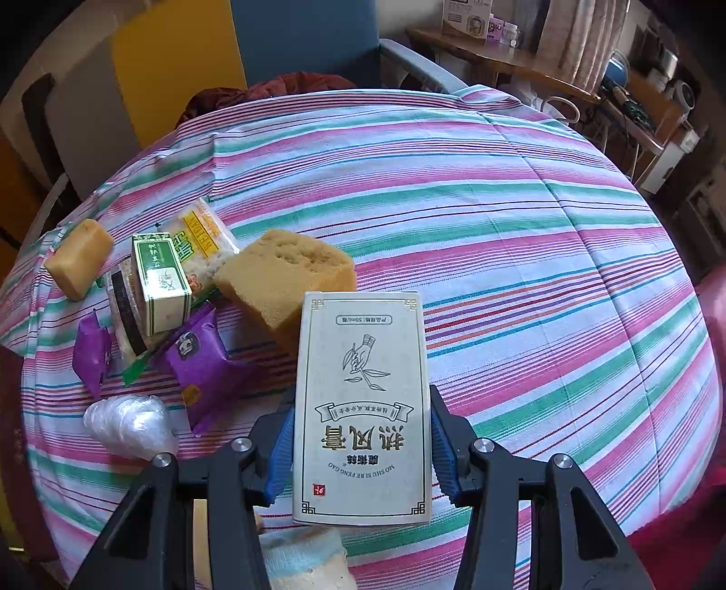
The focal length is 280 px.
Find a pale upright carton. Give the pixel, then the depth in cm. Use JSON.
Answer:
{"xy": [363, 408], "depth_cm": 10.2}

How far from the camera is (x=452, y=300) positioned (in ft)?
0.58

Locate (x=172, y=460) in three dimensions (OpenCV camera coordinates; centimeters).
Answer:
(-5.9, 4.5, 6.4)

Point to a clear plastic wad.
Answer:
[129, 424]

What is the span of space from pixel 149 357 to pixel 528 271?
27.7 centimetres

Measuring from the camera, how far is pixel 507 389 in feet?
0.50

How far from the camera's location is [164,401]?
151 mm

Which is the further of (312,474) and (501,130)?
(501,130)

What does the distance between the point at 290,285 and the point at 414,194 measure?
13.6 centimetres

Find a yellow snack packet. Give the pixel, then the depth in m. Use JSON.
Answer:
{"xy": [204, 240], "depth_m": 0.167}

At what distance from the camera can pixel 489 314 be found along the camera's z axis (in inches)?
6.77

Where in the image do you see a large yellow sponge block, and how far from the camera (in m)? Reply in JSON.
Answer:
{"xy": [286, 277], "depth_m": 0.145}

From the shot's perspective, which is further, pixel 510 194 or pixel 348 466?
pixel 510 194

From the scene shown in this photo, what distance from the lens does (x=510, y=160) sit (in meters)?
0.24

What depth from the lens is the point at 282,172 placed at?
228 millimetres

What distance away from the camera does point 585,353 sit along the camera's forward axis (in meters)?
0.16

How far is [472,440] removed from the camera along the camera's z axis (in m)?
0.08

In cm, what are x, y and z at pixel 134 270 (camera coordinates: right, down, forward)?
(-14.7, -3.0, 13.5)

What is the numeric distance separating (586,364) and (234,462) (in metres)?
0.22

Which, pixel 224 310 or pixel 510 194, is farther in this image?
pixel 510 194

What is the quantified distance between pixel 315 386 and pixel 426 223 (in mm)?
153
